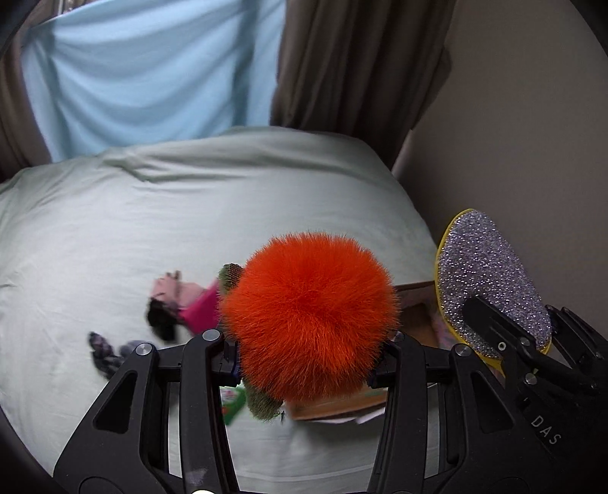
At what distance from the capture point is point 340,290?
80 millimetres

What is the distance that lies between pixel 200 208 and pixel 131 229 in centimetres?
16.5

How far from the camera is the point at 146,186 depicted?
18.26 inches

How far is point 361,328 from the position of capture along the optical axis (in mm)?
74

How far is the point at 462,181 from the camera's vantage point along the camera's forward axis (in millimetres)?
535

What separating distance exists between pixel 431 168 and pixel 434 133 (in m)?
0.118

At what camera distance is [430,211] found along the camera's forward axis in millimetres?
673

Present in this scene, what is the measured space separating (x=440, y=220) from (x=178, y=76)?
37.63 inches

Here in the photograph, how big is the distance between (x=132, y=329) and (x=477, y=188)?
829 mm

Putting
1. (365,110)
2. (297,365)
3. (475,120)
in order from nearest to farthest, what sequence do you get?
(297,365) < (475,120) < (365,110)

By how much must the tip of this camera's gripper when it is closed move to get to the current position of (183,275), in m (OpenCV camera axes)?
(-0.206, 0.029, 0.236)

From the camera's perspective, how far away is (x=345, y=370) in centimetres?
6.7

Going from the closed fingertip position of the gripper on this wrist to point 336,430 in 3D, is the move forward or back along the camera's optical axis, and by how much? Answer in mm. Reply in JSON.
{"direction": "forward", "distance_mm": 119}

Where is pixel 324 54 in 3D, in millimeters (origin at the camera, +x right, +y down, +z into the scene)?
(59, -477, 460)

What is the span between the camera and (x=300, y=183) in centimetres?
54.8

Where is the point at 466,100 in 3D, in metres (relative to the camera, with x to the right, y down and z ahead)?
(0.467, -0.392, 0.446)

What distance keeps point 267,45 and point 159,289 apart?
72.6 centimetres

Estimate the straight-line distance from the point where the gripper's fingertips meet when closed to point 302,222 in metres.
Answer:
0.358

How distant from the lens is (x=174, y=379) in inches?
2.62

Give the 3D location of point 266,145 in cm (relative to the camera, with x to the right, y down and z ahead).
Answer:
(-9.0, -24.5, 57.2)

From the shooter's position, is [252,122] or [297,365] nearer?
[297,365]

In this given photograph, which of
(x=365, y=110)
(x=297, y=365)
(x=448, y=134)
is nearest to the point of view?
(x=297, y=365)

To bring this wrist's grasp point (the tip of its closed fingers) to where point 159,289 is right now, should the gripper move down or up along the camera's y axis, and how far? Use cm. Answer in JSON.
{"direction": "down", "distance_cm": 4.8}

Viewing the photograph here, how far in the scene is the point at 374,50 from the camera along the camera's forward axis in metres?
0.482

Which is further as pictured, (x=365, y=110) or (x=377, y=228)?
(x=365, y=110)

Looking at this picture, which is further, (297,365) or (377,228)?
(377,228)

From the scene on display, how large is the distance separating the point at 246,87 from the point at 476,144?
72.9cm
